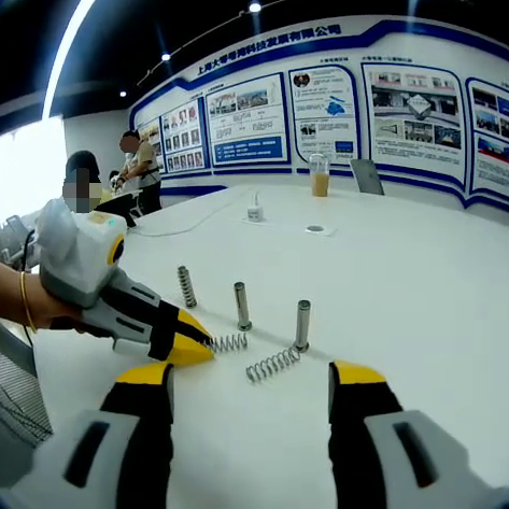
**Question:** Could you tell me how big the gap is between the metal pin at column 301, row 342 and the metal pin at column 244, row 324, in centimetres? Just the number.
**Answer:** 5.5

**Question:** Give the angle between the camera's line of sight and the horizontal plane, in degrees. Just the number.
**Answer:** 25

